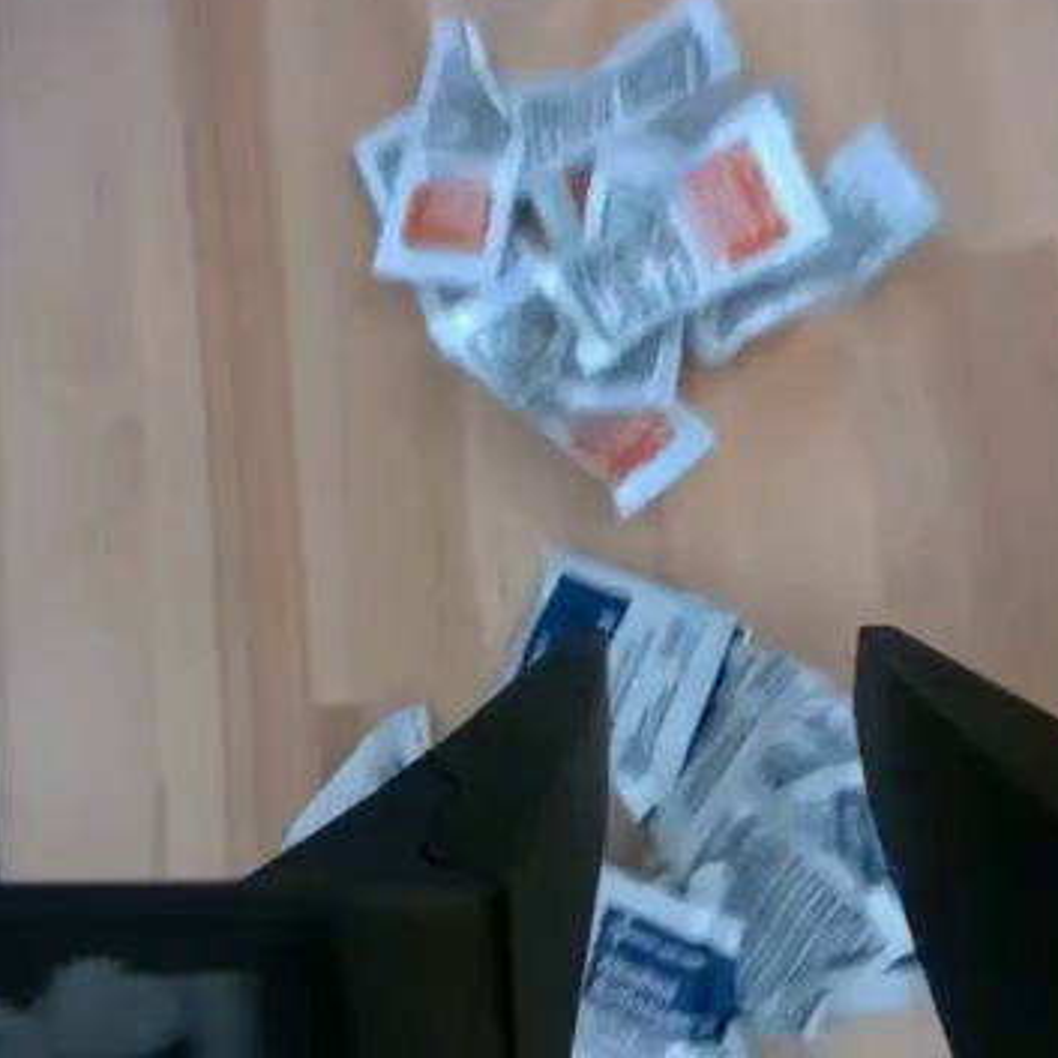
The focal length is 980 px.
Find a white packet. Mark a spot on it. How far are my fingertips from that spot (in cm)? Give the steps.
Where the fingertips would meet: at (755, 674), depth: about 10.9 cm
White packet: at (457, 193), depth: about 22.4 cm
Ahead = object depth - fingertip depth = 22.4 - 10.9 = 11.5 cm
Right of the fingertips: about -5.7 cm
Down from the fingertips: about -9.1 cm
Straight-line distance = sqrt(ahead^2 + right^2 + down^2) = sqrt(11.5^2 + (-5.7)^2 + (-9.1)^2) = 15.7 cm
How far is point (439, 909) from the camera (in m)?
0.05
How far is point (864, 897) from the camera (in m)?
0.19
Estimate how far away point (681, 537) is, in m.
0.21
